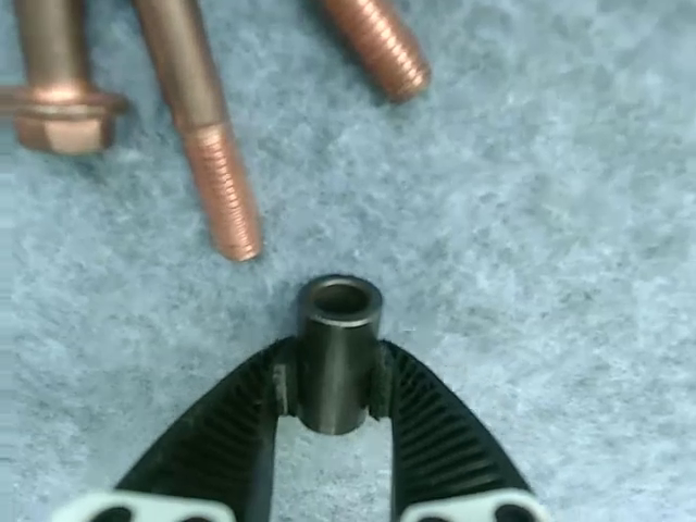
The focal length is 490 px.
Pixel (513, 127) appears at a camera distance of 0.089m.
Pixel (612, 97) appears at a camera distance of 0.085m.
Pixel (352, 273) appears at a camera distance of 0.109m.
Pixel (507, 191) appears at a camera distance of 0.096m.
